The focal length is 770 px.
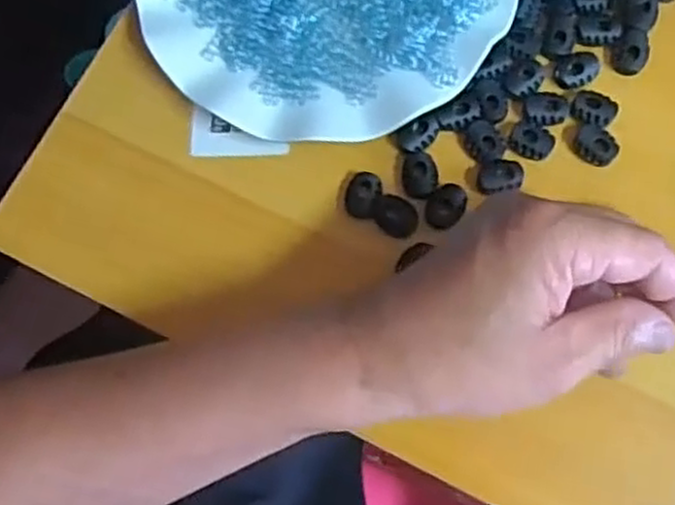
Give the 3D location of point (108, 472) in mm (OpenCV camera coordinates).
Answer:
(-78, 75, 282)

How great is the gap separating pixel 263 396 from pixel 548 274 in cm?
10.7

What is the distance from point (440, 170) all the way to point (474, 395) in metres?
0.134

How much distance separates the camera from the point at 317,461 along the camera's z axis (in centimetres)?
44.9

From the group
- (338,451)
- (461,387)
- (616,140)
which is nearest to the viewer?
(461,387)

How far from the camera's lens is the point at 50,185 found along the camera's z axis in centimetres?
38.6

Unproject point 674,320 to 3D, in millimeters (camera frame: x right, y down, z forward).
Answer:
(130, 26, 289)

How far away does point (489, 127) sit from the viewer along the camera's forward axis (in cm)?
37.2

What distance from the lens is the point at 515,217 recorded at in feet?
0.891

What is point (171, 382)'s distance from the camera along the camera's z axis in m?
0.282

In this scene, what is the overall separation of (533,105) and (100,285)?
22.3cm

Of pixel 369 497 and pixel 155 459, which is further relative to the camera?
pixel 369 497

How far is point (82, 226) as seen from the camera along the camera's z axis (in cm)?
38.0

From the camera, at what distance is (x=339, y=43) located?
1.235 feet

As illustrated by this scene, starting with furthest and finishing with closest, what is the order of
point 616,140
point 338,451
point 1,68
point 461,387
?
point 1,68
point 338,451
point 616,140
point 461,387

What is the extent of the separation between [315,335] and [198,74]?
161mm

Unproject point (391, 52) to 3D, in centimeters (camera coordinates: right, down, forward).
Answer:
(2.7, -9.7, 36.9)

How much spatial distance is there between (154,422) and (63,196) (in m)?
0.151

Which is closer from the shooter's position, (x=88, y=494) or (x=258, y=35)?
(x=88, y=494)

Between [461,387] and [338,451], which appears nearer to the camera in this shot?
[461,387]

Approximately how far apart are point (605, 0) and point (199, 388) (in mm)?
271

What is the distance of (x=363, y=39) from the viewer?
0.374 m

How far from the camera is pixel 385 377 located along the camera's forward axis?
0.269m
